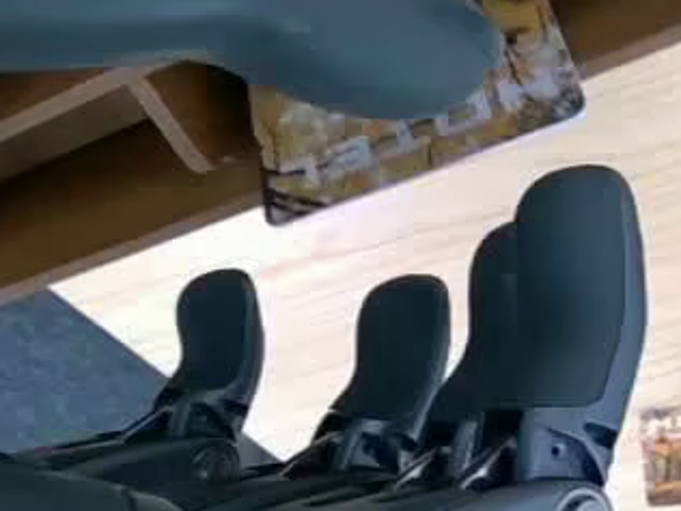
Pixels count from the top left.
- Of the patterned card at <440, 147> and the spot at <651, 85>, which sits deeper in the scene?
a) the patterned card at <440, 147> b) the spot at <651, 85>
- b
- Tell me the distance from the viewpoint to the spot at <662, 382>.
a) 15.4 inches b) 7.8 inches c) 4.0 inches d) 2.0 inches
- a
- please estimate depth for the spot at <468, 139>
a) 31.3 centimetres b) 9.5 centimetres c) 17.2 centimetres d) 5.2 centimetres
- c
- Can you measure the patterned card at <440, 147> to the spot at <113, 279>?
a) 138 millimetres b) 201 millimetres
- b
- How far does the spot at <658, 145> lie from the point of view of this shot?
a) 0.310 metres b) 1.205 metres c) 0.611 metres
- a
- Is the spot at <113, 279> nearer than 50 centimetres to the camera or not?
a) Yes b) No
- a
